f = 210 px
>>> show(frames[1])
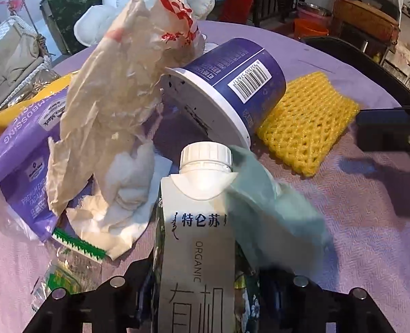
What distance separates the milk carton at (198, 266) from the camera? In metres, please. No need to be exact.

0.08 meters.

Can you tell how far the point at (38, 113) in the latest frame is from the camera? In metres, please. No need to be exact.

0.09 meters.

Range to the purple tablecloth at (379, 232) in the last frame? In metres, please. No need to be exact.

0.11 meters.

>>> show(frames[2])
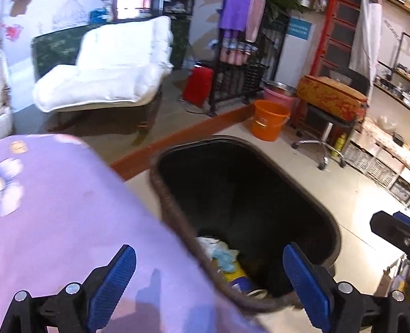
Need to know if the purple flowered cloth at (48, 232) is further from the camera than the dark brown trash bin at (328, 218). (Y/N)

N.

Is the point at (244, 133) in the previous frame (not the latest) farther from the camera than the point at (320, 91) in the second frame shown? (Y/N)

N.

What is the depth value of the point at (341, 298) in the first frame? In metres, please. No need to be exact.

0.06 meters.

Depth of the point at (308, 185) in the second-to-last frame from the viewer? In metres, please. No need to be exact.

0.14 meters.

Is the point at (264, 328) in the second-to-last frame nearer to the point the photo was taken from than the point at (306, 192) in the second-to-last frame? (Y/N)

Y.

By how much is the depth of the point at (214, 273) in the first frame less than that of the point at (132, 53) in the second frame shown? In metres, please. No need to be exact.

1.33 meters.

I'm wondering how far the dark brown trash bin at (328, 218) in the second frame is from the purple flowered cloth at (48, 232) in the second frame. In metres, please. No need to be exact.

0.35 meters.

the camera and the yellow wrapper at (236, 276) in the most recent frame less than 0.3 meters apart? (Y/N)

N.

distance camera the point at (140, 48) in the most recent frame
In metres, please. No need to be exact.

1.42 meters.

